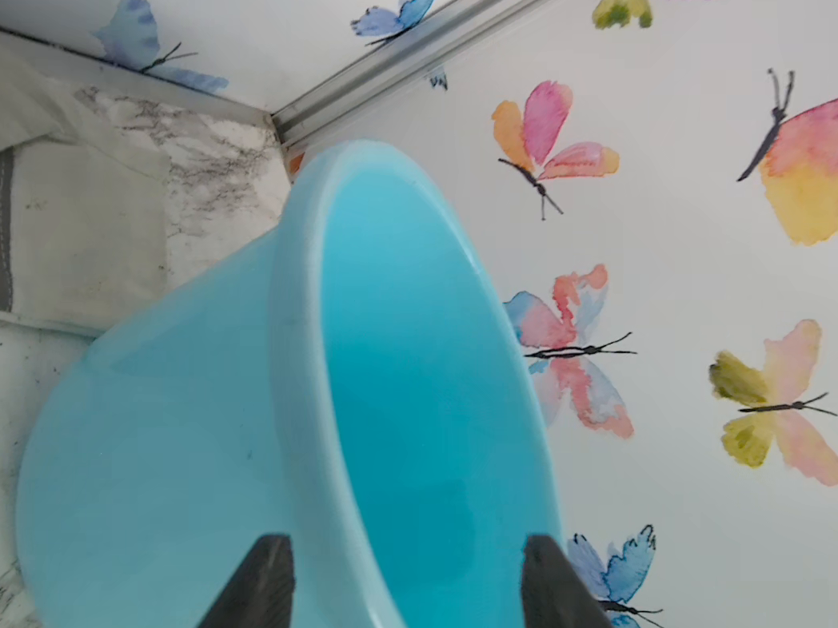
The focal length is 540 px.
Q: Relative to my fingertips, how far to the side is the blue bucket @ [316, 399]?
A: The off-center distance of the blue bucket from the gripper centerline is 2.1 centimeters left.
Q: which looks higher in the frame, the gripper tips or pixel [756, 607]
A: The gripper tips are higher in the frame.
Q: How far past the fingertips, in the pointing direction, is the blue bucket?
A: The gripper's remaining advance to be level with the blue bucket is 4.0 centimeters.
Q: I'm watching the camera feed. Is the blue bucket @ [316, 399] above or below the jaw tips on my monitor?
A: The blue bucket @ [316, 399] appears above the jaw tips in the frame.
